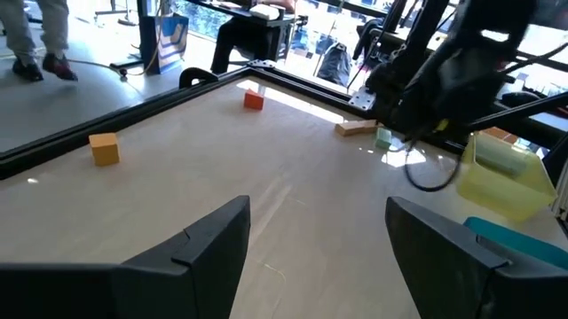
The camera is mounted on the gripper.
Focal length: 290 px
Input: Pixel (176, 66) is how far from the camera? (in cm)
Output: 308.5 centimetres
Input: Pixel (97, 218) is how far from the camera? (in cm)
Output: 32.4 centimetres
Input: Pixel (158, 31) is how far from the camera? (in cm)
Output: 272.9 centimetres
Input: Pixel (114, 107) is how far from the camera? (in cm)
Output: 212.5 centimetres
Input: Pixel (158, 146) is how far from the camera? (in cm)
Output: 45.2 centimetres
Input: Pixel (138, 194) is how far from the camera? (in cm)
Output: 36.4 centimetres
